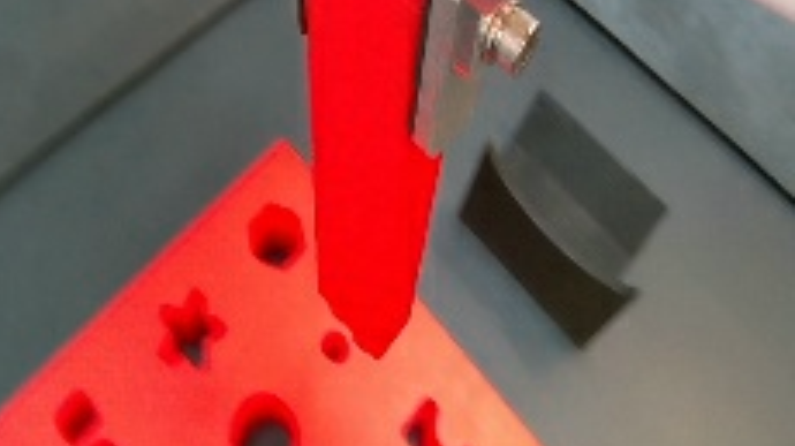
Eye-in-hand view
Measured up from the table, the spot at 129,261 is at 0.000 m.
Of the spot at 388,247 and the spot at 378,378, the spot at 388,247 is higher.
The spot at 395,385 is 0.049 m above the table.
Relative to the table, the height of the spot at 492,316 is 0.000 m.
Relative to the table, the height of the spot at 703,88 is 0.020 m.
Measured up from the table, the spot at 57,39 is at 0.043 m.
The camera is 0.365 m above the table.
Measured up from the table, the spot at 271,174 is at 0.049 m.
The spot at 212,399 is 0.049 m above the table.
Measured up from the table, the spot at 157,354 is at 0.049 m.
